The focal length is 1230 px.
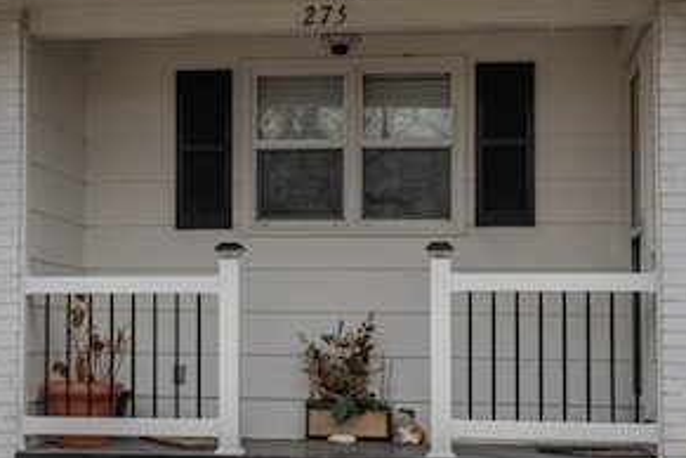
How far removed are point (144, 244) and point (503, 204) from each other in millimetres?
2108

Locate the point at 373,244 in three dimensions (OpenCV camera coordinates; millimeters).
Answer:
(174, 89, 7161)

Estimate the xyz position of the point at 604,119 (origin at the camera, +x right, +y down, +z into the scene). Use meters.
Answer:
(1.47, -0.62, 7.11)

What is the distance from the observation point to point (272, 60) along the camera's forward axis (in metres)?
7.24

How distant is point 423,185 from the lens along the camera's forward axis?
7.22 metres

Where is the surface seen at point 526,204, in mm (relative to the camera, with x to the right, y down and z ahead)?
(1037, -139, 7090)

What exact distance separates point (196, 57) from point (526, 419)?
2826 millimetres

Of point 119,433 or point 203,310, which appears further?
point 203,310

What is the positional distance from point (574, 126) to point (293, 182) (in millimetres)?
1636

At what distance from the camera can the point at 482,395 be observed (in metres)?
7.15

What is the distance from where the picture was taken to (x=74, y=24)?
6311 mm

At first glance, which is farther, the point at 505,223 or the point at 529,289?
the point at 505,223

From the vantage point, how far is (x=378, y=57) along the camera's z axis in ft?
23.6

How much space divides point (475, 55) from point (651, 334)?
1.90 metres

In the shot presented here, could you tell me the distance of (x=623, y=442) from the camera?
6017mm

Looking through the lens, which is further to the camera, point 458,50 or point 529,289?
point 458,50

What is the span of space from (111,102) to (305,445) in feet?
7.78

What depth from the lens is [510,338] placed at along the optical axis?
7080 mm

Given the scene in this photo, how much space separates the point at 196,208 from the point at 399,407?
165 centimetres

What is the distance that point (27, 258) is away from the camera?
6251 millimetres

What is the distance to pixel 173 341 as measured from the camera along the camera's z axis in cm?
720
